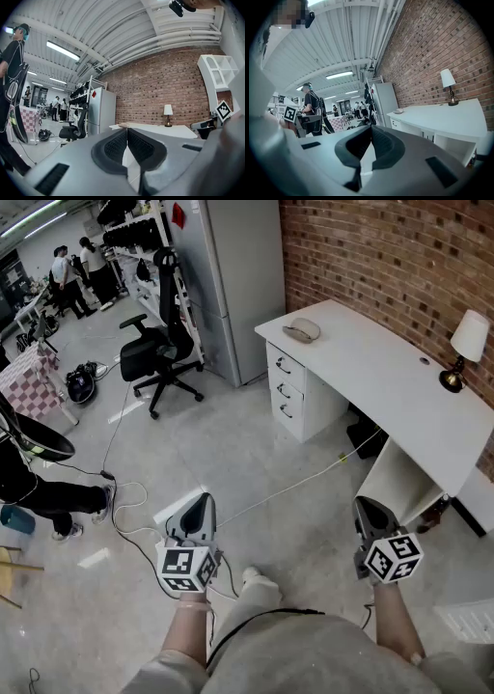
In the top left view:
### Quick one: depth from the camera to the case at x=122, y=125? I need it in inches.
36.7

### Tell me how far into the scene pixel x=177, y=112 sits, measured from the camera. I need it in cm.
88.5

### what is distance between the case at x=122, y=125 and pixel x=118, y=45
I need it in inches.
84.2

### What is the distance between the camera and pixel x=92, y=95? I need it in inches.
56.7

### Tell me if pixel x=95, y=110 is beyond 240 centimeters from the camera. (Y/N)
N

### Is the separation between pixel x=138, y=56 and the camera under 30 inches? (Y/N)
N

